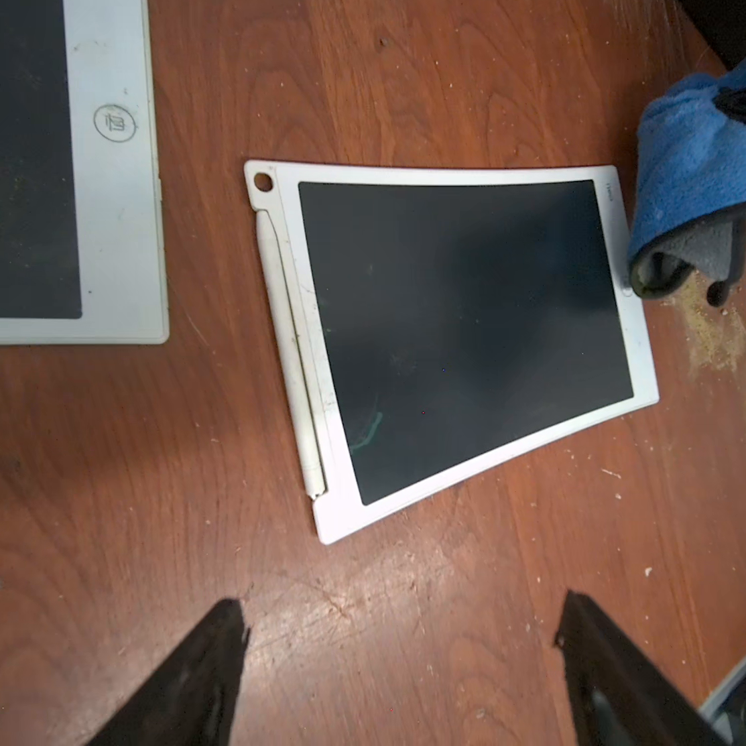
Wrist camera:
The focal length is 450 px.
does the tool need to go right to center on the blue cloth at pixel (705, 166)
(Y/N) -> Y
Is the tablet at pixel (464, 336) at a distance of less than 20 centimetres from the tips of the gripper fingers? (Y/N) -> Y
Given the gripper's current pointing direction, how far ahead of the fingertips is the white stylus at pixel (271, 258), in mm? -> About 129 millimetres, forward only.
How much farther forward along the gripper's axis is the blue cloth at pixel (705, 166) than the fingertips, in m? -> Looks like 0.217 metres.
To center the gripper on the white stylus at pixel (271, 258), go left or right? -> For the white stylus at pixel (271, 258), it's left.
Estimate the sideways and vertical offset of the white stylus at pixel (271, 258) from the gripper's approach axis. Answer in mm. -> You'd move 58 millimetres to the left and 35 millimetres up.
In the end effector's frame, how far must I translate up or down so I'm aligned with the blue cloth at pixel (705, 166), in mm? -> The up/down offset of the blue cloth at pixel (705, 166) from the tool axis, in gripper coordinates, is 62 millimetres up.
